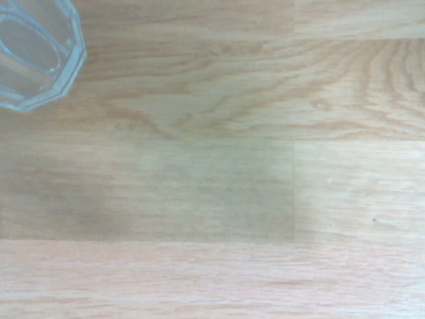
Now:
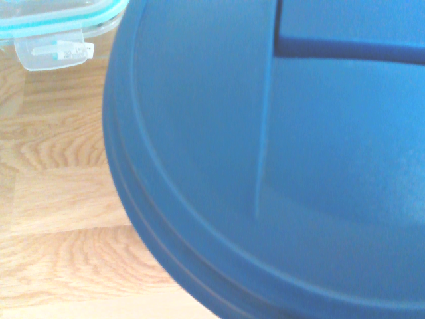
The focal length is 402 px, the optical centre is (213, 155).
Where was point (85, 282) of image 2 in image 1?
[409, 115]
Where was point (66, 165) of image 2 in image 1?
out of view
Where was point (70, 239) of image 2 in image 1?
[384, 52]
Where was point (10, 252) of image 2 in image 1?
[295, 63]
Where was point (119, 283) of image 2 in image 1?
out of view
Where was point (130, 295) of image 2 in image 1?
out of view
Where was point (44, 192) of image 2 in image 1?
out of view
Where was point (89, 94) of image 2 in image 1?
out of view
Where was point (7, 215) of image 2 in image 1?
[286, 9]
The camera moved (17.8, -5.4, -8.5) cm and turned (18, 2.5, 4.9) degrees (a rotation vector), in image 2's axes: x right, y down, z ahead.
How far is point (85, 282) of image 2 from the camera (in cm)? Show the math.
In image 1: (409, 115)
Lens distortion: small
With the camera's turn undone = (409, 115) rotated by (-18, -2.5, -4.9) degrees = (391, 226)
Parallax in x = 391 - 85 = 306 px
Pixels from centre = 391 - 213 = 178 px
Depth = (focal length * move right - pixels from centre * move ahead) / parallax = (402 * 17.8 - 178 * (-8.5)) / 306 = (7155.6 - (-1513)) / 306 = 8668.6 / 306 = 28.3 cm
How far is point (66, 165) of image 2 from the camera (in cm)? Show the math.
In image 1: out of view, so can't triangulate
Estimated depth ~ 31.8 cm
